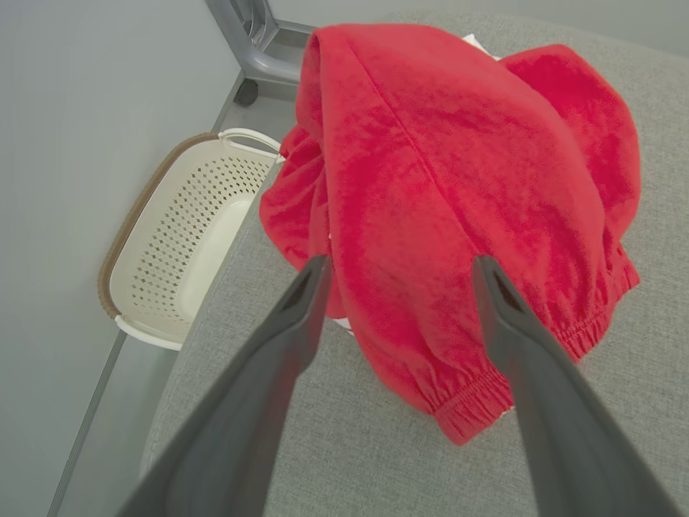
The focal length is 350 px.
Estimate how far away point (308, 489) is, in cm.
19.8
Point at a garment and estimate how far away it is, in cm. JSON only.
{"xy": [462, 155], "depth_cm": 14.5}
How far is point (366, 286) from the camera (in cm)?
16.0
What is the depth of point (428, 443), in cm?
19.9
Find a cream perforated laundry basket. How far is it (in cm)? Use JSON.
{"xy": [175, 238], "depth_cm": 54.8}
